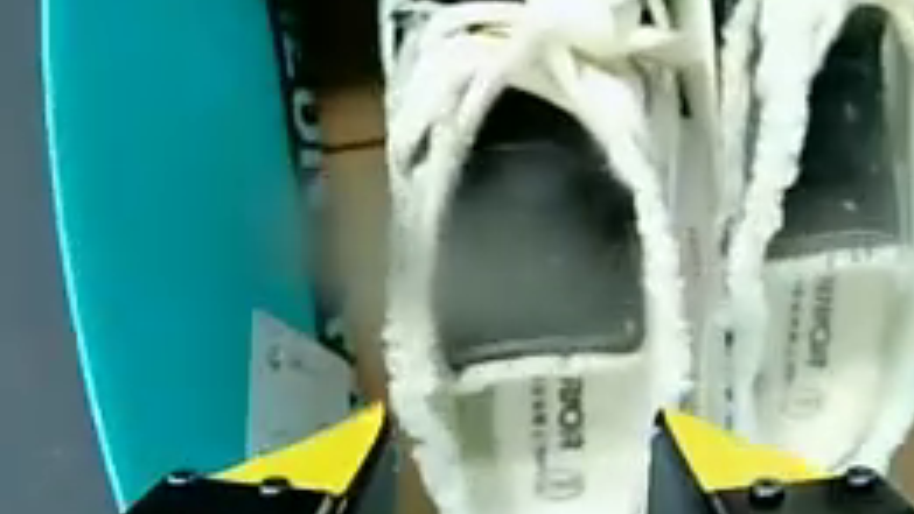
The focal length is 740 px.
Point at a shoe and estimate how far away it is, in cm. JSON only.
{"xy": [537, 312], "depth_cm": 19.8}
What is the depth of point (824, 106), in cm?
21.1
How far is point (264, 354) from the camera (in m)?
0.193
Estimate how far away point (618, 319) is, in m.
0.211
